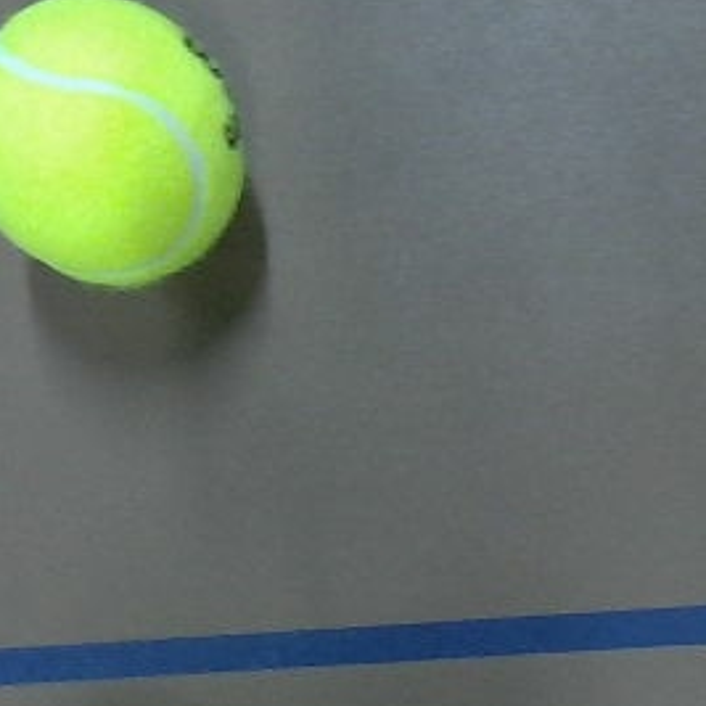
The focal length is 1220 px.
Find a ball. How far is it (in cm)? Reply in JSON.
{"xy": [96, 112], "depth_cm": 27.7}
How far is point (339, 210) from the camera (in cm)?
33.6
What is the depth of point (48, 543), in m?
0.339
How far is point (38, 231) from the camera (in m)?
0.289
